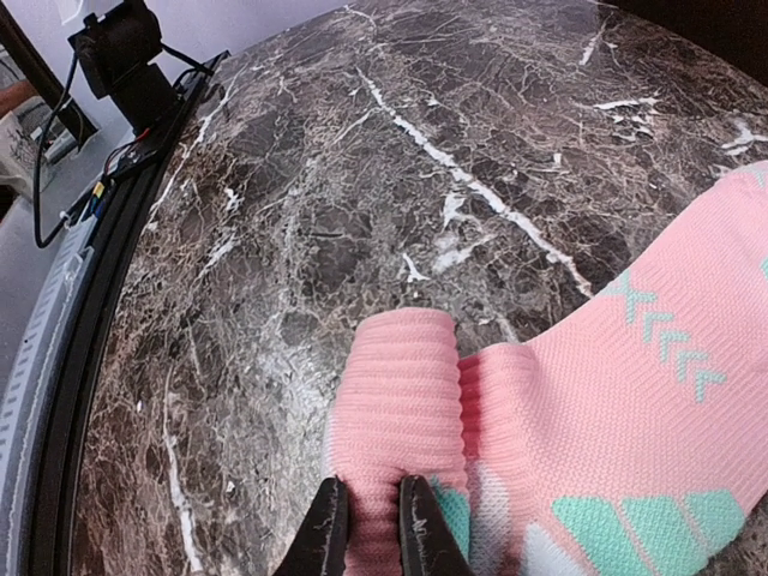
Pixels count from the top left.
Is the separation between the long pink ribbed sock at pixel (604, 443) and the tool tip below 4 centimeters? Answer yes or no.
no
